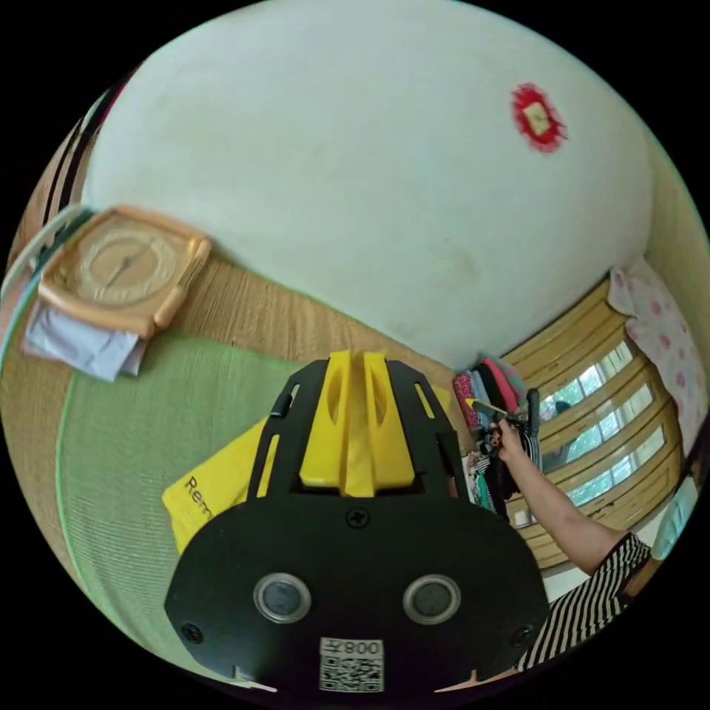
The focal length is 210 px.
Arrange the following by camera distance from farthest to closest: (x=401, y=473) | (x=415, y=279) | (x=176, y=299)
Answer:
(x=415, y=279), (x=176, y=299), (x=401, y=473)

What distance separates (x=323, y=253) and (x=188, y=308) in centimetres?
29.1

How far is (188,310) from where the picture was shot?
0.261 m

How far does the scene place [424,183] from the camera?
1.012 ft

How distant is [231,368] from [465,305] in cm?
69.7

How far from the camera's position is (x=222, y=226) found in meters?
0.299

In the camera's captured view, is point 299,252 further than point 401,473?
Yes

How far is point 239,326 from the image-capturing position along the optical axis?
0.320 metres

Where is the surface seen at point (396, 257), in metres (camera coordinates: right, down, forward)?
(0.091, -0.250, 0.455)

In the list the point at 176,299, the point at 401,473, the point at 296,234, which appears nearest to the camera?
the point at 401,473

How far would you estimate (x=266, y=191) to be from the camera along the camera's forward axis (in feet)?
0.895

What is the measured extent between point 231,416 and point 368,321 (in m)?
0.479

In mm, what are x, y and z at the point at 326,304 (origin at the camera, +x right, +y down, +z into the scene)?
(-87, -154, 539)

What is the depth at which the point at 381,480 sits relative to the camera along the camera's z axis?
0.062m

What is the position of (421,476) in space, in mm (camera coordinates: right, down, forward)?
(21, 38, 61)

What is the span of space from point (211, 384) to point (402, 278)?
48.7 cm

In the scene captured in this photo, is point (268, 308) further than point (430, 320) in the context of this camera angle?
No

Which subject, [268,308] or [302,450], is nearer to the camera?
[302,450]

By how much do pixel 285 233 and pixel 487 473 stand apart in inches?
32.45

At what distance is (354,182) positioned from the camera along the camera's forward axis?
11.61 inches

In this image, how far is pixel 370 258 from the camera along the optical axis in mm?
447

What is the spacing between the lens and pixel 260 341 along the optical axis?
1.110ft

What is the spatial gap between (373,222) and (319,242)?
0.396ft
